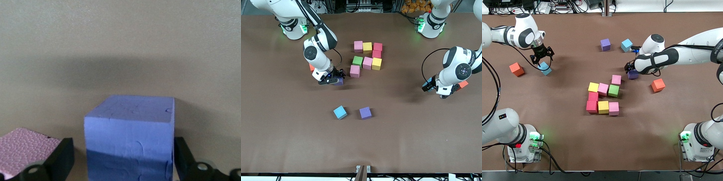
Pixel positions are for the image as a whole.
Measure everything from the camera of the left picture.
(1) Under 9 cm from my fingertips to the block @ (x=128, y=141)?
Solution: Yes
